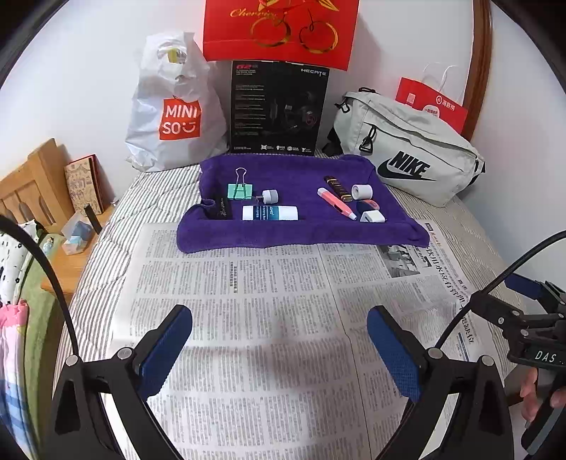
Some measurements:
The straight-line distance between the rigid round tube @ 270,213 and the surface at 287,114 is 291 mm.
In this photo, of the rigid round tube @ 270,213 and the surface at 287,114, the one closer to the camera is the rigid round tube @ 270,213.
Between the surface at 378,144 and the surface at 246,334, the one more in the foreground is the surface at 246,334.
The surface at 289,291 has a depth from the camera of 254 mm.
